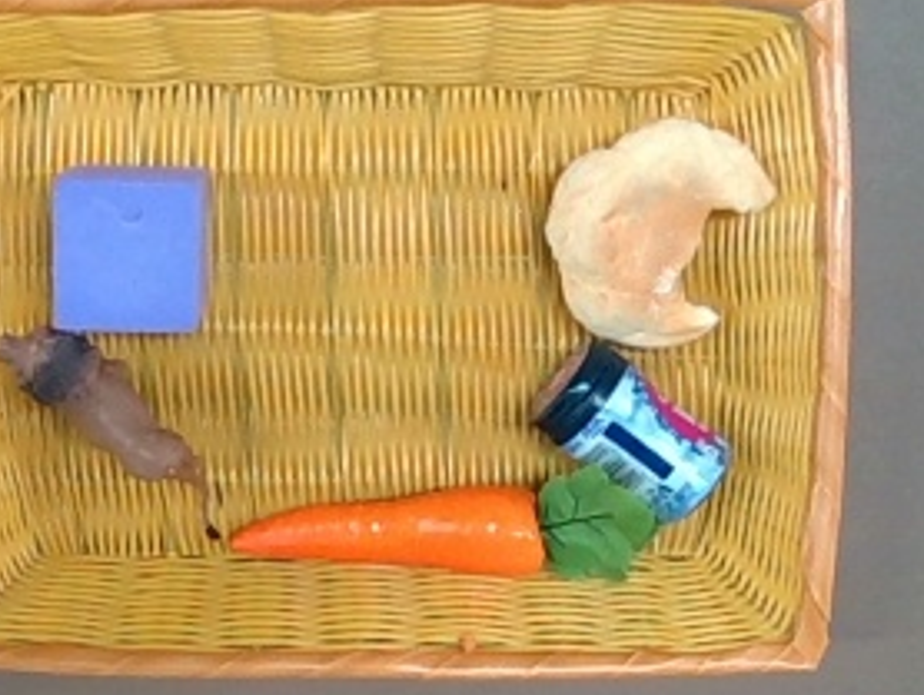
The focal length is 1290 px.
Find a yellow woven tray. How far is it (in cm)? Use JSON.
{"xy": [380, 124], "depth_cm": 55.8}
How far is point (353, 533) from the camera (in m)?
0.580
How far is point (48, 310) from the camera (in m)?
0.575
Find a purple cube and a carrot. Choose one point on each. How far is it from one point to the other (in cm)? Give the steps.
Purple cube: pixel (131, 224), depth ≈ 51.9 cm
Carrot: pixel (453, 530), depth ≈ 56.8 cm
Difference in the image plane ≈ 18.4 cm
Depth difference = 56.8 − 51.9 = 4.9 cm
Straight-line distance = √(difference in the image plane² + depth difference²) = √(18.4² + 4.9²) = 19.0 cm
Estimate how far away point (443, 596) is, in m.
0.570
